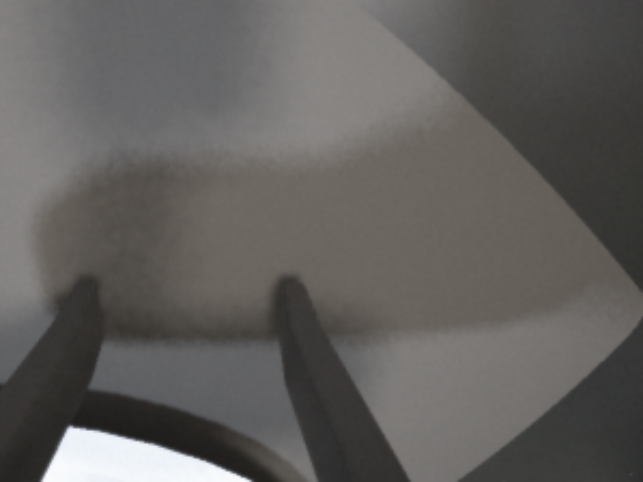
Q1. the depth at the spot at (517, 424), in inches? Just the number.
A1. 8.4

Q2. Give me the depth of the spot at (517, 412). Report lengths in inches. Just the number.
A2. 8.2

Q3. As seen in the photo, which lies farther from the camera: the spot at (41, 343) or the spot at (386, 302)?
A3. spot at (386, 302)

